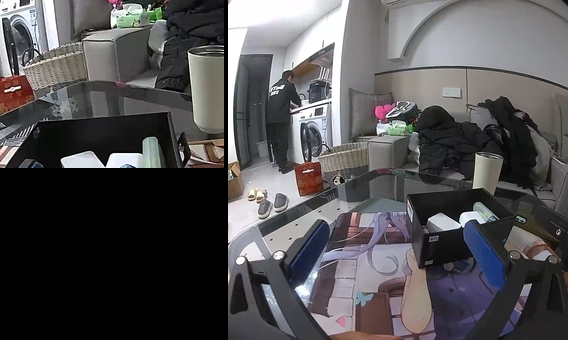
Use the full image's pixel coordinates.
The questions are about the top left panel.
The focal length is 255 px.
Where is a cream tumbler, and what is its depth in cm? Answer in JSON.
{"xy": [214, 89], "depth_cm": 35.8}
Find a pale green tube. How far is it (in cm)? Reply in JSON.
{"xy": [152, 153], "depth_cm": 26.1}
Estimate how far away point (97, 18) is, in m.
1.494
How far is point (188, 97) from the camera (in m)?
0.542
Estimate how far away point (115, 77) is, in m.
0.938
